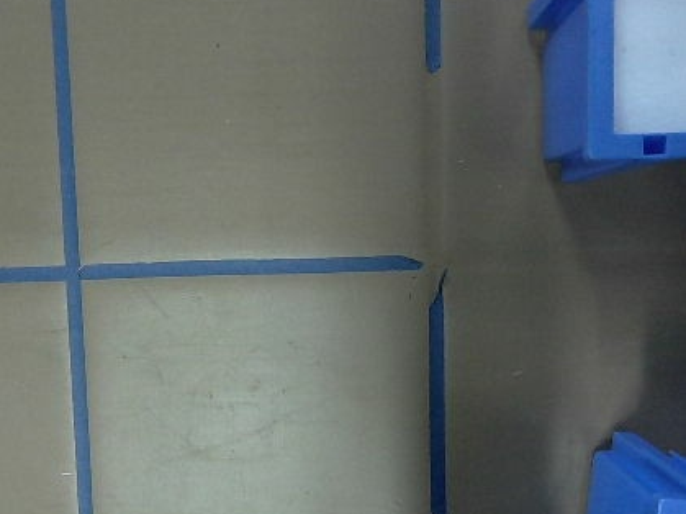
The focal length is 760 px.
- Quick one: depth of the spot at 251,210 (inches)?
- Close to 19.6 in.
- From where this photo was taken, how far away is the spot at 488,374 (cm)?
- Depth: 49.7 cm.
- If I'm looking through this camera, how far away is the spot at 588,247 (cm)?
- The camera is 49.3 cm from the spot at 588,247.
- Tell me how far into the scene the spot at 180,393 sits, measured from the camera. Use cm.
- Somewhere near 50.3 cm.
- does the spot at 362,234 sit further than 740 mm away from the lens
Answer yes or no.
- no
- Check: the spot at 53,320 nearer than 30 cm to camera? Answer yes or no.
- no
